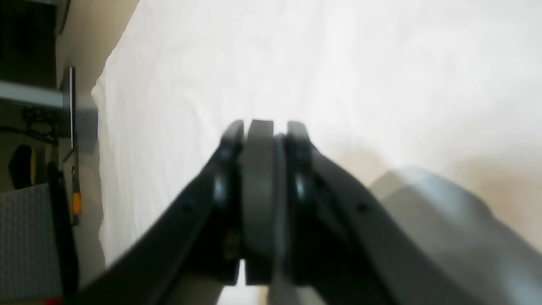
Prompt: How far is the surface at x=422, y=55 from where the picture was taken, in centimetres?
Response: 15

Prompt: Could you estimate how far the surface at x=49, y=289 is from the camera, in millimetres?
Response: 1317

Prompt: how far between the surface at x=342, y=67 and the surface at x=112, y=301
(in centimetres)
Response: 15

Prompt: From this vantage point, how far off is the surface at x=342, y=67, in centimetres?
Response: 18

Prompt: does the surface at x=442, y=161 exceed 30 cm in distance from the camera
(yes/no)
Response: No

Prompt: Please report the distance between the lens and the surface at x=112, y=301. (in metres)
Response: 0.06

